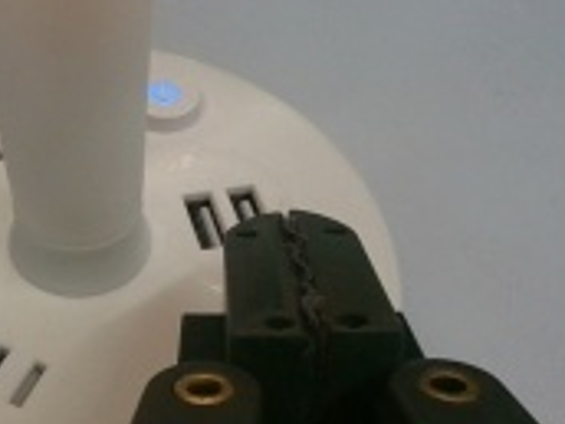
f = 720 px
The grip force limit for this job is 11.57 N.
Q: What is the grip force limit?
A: The grip force limit is 11.57 N.
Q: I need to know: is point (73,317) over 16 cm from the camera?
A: No.
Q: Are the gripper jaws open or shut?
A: The gripper jaws are shut.
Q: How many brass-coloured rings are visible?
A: Two
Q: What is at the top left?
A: It is a pale, upright cylindrical stem.
